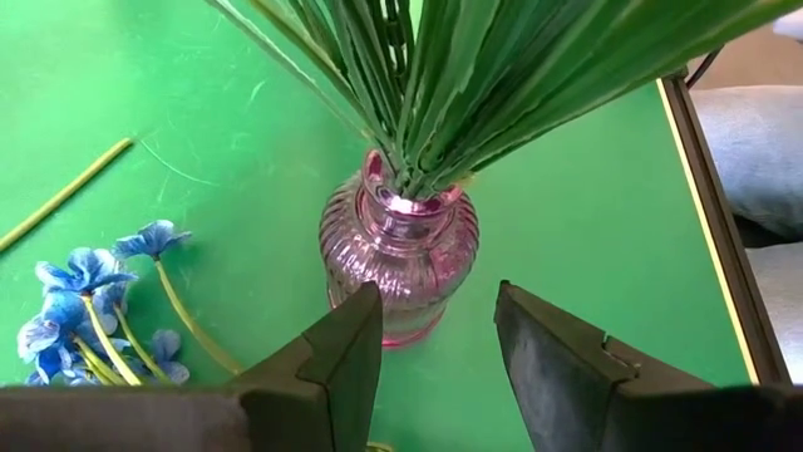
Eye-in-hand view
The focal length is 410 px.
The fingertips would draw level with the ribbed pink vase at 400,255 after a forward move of 28 mm.
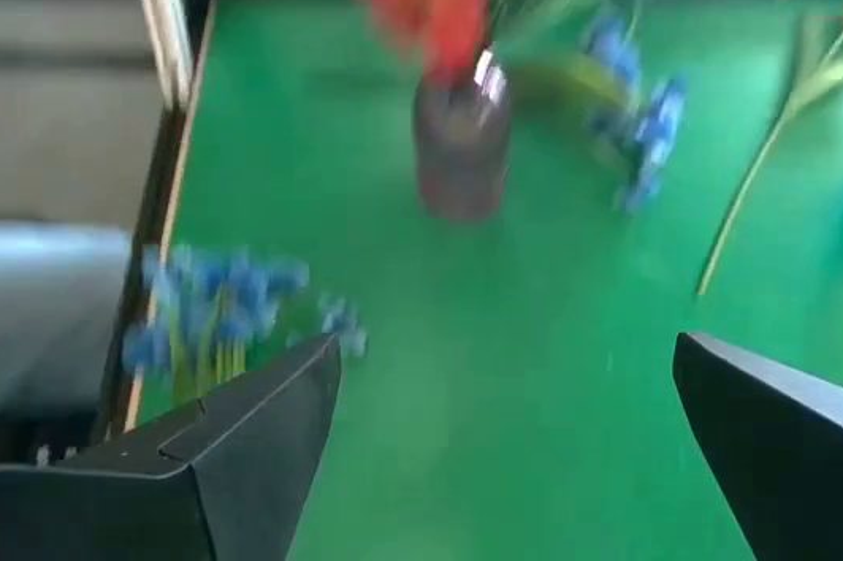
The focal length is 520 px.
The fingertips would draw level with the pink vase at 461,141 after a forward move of 213 mm.
